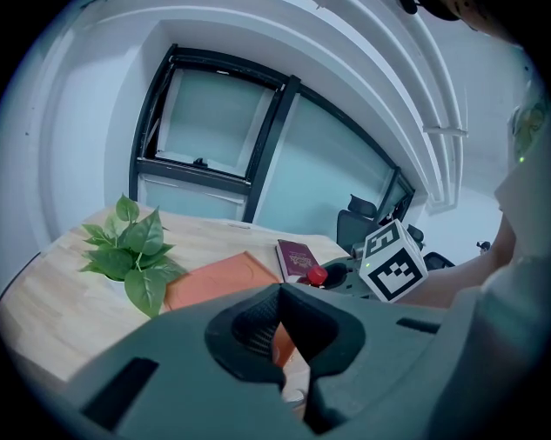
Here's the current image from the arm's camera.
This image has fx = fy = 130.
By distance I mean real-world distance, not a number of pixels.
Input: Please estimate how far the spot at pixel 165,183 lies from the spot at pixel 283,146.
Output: 94.0 centimeters.
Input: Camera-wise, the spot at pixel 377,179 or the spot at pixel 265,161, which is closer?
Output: The spot at pixel 265,161.
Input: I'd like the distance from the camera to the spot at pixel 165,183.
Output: 79.2 centimeters.
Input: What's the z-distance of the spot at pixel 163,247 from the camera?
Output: 20.2 centimeters.
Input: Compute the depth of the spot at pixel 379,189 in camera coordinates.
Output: 147.3 centimeters.
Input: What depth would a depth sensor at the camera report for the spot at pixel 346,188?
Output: 129.4 centimeters.
